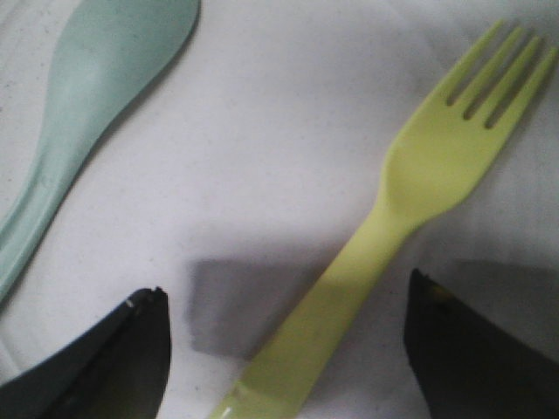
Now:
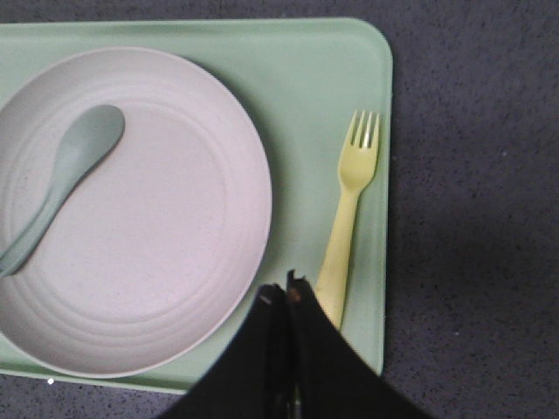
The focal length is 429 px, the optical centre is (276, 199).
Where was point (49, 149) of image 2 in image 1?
[38, 63]
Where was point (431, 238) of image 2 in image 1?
out of view
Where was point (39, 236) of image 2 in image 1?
[29, 256]
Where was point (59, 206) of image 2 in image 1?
[66, 192]
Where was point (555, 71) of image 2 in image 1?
out of view
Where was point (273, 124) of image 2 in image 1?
out of view
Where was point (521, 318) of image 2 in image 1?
out of view
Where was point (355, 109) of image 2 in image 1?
out of view
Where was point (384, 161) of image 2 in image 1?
out of view
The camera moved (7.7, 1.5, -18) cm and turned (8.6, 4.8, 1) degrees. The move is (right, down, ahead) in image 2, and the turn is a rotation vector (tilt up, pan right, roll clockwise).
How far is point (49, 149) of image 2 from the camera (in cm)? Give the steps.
In image 1: (38, 63)
Lens distortion: small
Without the rotation = (38, 63) rotated by (-8.6, -4.8, -1) degrees = (-4, 131)
Shift in x = -4 - 49 = -53 px
Pixels from centre = -4 - 276 = -280 px
Depth = (focal length * move right - pixels from centre * move ahead) / shift = (429 * 7.7 - (-280) * (-18)) / (-53) = (3303.3 - 5040) / (-53) = -1736.7 / (-53) = 32.8 cm
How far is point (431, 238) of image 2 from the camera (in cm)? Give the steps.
In image 1: out of view, so can't triangulate
Estimated depth ≈ 28.8 cm
